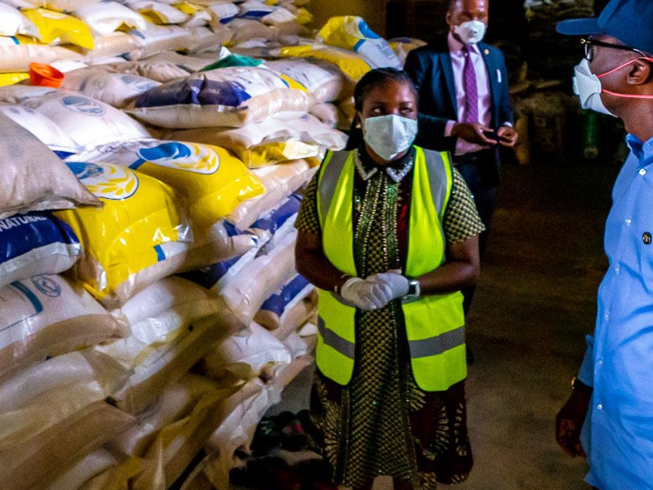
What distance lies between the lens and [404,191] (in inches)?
74.6

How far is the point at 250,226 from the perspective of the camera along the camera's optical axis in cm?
254

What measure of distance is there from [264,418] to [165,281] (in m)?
1.09

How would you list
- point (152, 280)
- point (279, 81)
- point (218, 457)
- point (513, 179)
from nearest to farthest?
point (152, 280) → point (218, 457) → point (279, 81) → point (513, 179)

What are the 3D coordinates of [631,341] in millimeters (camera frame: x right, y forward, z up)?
(583, 1404, -181)

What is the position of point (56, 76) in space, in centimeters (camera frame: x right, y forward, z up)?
(-130, 283, 81)

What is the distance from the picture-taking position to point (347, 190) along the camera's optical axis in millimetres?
1889

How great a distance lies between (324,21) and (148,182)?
7231mm

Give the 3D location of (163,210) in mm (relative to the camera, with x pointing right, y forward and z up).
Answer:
(-528, 1963, 114)

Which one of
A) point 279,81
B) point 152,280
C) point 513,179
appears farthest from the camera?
point 513,179

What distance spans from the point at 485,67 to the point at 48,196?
8.16 feet

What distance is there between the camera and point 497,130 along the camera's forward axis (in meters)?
3.30

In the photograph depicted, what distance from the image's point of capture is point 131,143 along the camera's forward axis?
241cm

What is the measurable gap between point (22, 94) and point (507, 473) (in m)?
2.47

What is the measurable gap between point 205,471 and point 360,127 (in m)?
1.32

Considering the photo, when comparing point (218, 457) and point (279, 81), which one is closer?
point (218, 457)

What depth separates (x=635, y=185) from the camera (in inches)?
55.8

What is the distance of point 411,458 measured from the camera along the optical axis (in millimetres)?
2005

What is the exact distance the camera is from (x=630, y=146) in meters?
1.50

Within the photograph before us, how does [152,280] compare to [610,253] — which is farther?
[152,280]

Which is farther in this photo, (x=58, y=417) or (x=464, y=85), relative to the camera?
(x=464, y=85)

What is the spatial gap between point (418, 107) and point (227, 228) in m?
1.41

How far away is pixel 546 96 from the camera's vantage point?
354 inches
